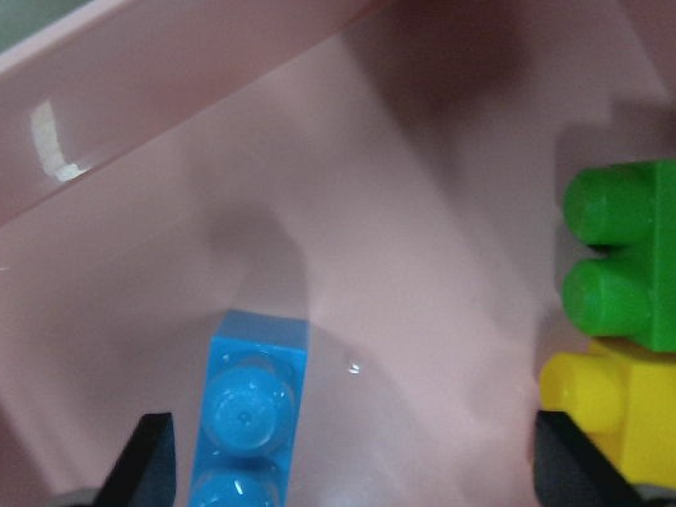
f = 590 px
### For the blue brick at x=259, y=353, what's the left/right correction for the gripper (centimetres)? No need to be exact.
left 3 cm

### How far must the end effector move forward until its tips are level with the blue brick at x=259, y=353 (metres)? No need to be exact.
0.03 m

